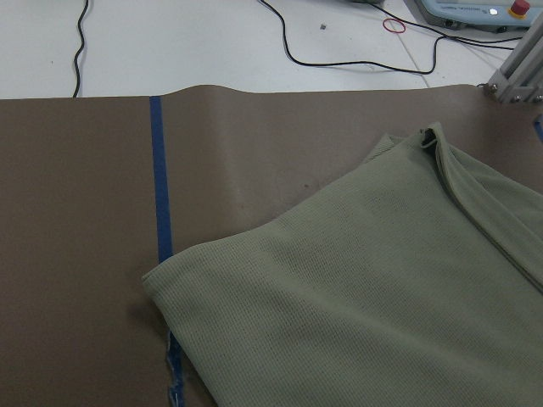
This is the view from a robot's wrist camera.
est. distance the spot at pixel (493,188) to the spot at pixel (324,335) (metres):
0.223
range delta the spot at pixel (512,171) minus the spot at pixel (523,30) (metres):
-0.353
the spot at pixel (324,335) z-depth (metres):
0.269
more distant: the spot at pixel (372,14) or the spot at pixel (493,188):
spot at pixel (372,14)
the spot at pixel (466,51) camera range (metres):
0.689
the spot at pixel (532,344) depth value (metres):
0.285
